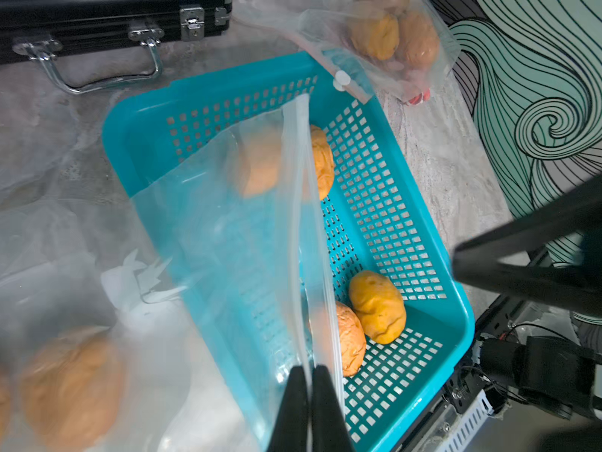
**Question:** Estimate the real-world distance between the point at x=333, y=207 and the point at x=585, y=25.
**Answer:** That's roughly 48.5cm.

**Question:** what is distance of the point at x=601, y=256 to the camera
**Answer:** Close to 9.4cm.

**Question:** Please tell me the depth of the point at x=376, y=261 as seen from the camera.
**Answer:** About 36.5cm.

**Question:** What distance is the point at x=333, y=207 from the camera at?
**Answer:** Its depth is about 37.3cm.

**Question:** Report the depth value at the point at x=345, y=102.
**Answer:** Roughly 31.3cm from the viewpoint.

